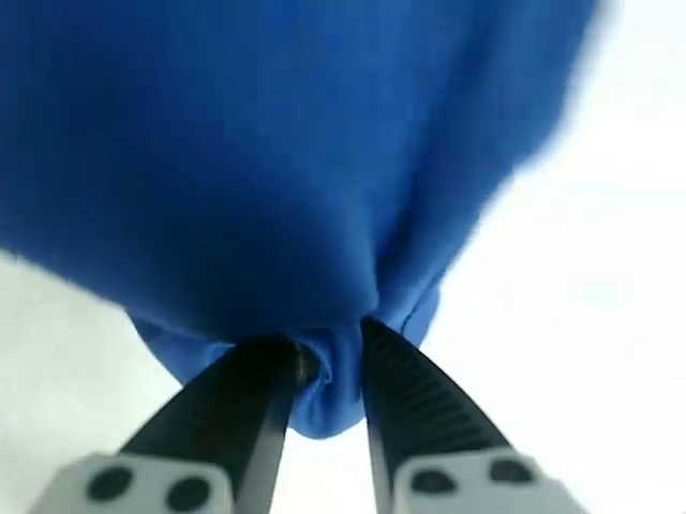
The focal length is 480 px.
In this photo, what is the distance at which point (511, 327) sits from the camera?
17.8 centimetres

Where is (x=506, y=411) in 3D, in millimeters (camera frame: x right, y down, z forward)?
(61, 61, 192)

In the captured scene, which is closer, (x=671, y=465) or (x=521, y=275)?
(x=521, y=275)

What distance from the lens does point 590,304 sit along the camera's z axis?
174 millimetres

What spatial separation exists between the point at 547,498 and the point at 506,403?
12.7 cm

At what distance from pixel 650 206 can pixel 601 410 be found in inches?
3.37

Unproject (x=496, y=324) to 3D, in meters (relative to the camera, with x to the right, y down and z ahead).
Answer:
(0.053, 0.025, 0.178)

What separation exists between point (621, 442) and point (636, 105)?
5.40 inches

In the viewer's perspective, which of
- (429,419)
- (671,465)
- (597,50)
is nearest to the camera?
(429,419)

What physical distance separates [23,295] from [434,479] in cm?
16.4

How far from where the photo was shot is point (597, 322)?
177 mm

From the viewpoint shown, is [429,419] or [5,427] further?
[5,427]

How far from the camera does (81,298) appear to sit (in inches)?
6.80

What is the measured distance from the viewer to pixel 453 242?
6.02 inches

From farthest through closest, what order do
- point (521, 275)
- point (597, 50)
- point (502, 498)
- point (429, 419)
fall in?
point (521, 275) → point (597, 50) → point (429, 419) → point (502, 498)

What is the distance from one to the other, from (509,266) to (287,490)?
0.135 metres

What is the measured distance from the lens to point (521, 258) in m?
0.167

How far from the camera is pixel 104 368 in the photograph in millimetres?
186

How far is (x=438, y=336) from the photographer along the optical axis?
18.0 cm

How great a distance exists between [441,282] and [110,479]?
0.118 m

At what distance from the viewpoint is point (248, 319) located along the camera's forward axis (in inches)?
5.39

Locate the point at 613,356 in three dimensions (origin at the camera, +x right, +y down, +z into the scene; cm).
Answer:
(9.8, 3.7, 18.4)
